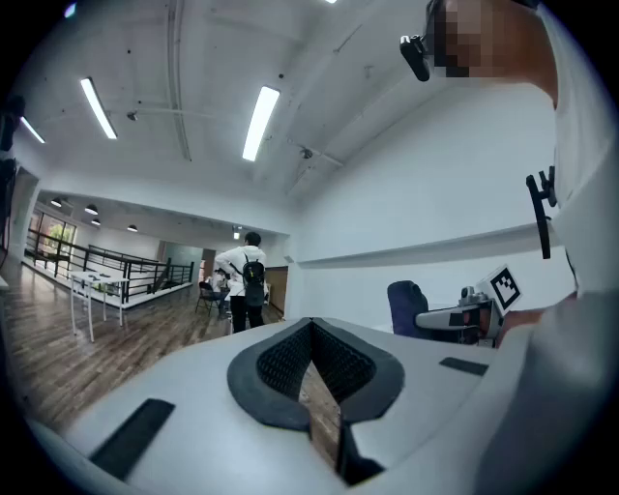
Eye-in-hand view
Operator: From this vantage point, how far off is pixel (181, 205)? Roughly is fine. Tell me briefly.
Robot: Approximately 231 centimeters.
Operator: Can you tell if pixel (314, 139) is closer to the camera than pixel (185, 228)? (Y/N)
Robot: Y
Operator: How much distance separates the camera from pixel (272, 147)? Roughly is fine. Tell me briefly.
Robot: 217 centimeters, roughly.
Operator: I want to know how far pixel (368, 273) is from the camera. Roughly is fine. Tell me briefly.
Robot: Around 176 centimeters.
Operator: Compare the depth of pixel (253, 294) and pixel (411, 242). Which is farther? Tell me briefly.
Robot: Pixel (253, 294) is deeper.
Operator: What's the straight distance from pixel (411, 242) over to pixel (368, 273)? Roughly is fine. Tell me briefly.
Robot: It comes to 71 centimeters.
